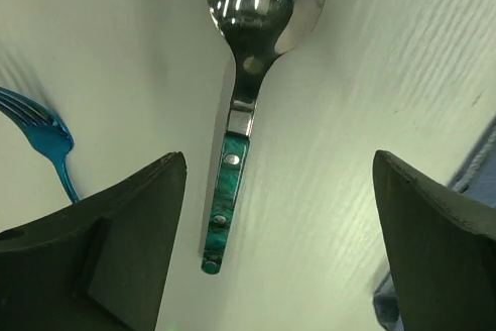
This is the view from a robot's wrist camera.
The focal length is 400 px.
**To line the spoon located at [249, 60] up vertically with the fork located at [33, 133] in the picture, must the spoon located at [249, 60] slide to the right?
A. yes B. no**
B.

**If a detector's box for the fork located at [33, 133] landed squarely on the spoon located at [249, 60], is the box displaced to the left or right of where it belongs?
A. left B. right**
B.

